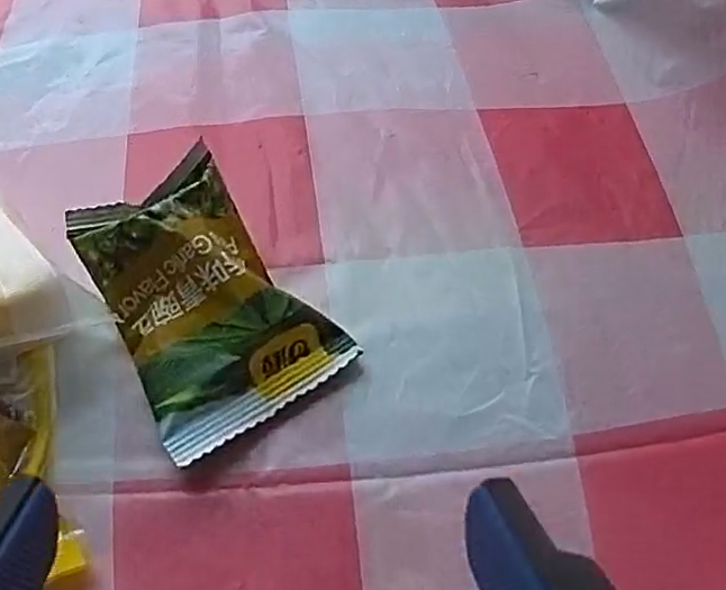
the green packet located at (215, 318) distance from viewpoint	15.8 cm
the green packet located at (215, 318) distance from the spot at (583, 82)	15.4 cm
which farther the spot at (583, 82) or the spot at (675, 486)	The spot at (583, 82)
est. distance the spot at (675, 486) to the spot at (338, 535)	8.7 cm
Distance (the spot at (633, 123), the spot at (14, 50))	22.4 cm
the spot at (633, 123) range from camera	21.9 cm
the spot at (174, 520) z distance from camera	14.8 cm
